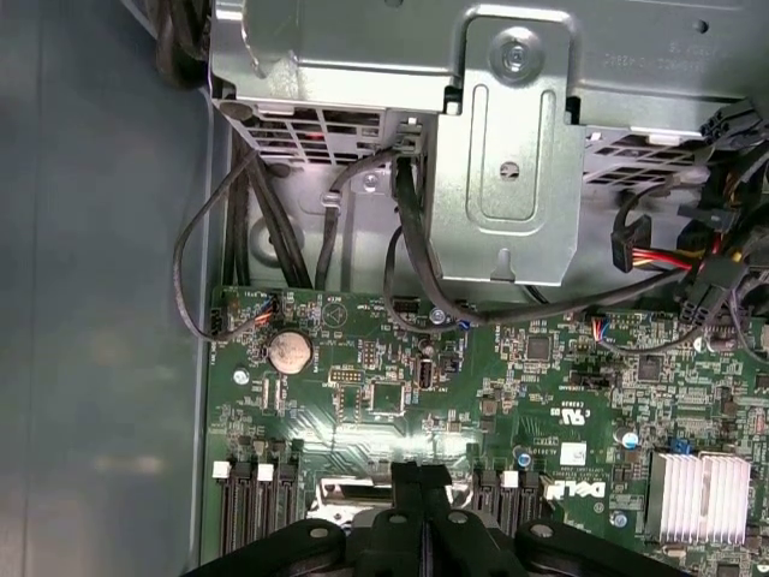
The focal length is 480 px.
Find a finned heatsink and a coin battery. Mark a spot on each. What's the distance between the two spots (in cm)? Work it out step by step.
Finned heatsink: at (697, 493), depth ~ 23.4 cm
Coin battery: at (290, 351), depth ~ 22.7 cm
Offset in the image plane ~ 21.3 cm
Depth offset = 23.4 - 22.7 = 0.7 cm
Total distance = sqrt(offset in the image plane**2 + depth offset**2) = sqrt(21.3**2 + 0.7**2) = 21.3 cm
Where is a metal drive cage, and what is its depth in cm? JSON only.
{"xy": [517, 158], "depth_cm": 15.1}
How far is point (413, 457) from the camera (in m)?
0.238
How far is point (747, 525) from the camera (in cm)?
24.4
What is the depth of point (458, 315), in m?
0.194
